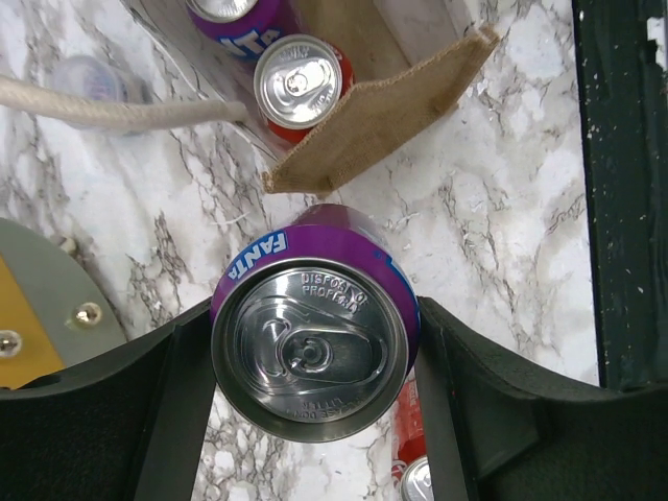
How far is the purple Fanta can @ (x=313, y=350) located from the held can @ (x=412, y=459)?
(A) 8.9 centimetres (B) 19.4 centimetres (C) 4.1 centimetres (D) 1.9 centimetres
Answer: B
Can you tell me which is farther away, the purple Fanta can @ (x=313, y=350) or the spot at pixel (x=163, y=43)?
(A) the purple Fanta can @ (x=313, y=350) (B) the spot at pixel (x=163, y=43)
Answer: B
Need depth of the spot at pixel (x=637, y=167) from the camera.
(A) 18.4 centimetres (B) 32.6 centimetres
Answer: B
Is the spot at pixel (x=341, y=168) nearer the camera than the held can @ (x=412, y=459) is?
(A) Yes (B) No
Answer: B
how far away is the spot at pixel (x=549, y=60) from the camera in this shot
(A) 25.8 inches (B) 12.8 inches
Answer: B
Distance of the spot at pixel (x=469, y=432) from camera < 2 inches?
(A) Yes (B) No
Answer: B
